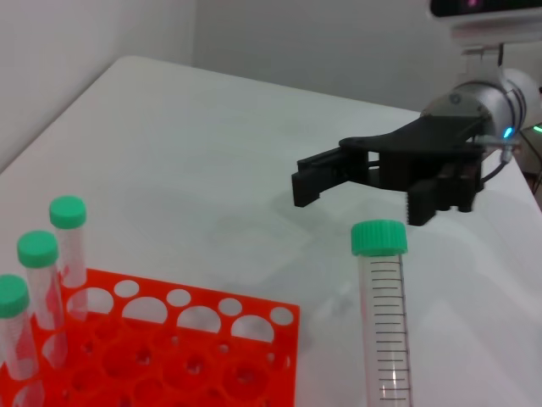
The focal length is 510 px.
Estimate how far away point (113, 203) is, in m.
0.572
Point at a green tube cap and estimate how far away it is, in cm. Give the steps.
Location: (13, 290)
Edge pixels: (14, 275), (14, 316)
Size in the image = 316 - 275 = 41 px
Real size: about 2.4 cm
Depth = focal length * real size / size in the image = 510 * 2.4 / 41 = 29.9 cm
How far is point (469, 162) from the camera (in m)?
0.348
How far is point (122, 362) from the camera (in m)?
0.368
